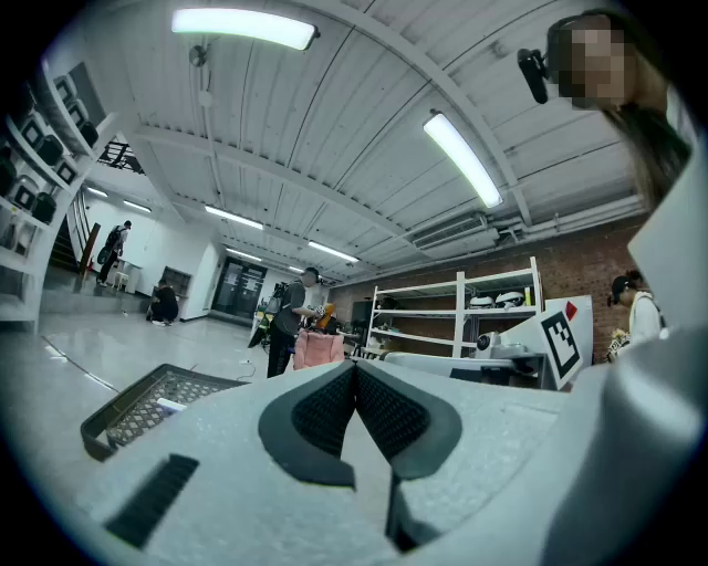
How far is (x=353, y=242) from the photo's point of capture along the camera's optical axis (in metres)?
4.015

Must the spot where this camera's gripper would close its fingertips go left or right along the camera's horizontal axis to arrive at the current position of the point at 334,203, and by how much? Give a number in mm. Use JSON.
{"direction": "left", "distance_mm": 304}

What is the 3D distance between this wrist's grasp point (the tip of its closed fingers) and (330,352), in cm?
242.5

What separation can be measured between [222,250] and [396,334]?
6.623 meters

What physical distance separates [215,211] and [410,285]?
4560mm

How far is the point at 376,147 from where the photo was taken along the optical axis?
1.640m

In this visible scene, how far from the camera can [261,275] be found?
19.427 ft

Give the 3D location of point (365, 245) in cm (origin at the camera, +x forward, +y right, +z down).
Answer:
(408.4, 29.5, -79.3)

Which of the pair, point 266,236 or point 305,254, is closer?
point 266,236

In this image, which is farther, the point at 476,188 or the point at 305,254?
the point at 305,254

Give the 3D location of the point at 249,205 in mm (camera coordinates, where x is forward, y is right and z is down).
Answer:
(3026, -2197, -1538)

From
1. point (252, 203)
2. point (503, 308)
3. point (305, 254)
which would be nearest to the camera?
point (503, 308)

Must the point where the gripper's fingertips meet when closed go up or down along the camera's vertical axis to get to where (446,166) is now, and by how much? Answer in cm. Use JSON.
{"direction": "up", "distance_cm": 141.9}

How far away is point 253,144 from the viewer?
1.665 meters

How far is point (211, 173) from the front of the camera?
2.118m

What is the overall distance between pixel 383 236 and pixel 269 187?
2.408m

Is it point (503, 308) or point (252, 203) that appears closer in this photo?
point (503, 308)

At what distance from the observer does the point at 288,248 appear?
510.1cm

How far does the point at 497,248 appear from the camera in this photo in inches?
91.67

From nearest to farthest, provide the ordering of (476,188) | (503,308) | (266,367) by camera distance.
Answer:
(476,188), (503,308), (266,367)

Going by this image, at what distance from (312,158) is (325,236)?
2.101 meters

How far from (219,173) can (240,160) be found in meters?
0.875

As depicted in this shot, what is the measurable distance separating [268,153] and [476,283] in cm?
347.8

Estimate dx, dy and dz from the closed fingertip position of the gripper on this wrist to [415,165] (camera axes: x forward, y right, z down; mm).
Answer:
(1658, 755, -1449)

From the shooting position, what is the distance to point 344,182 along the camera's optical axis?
89.32 inches

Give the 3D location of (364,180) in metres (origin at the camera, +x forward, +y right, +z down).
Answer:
(2.175, 0.153, -1.383)

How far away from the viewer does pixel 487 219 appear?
218.6cm
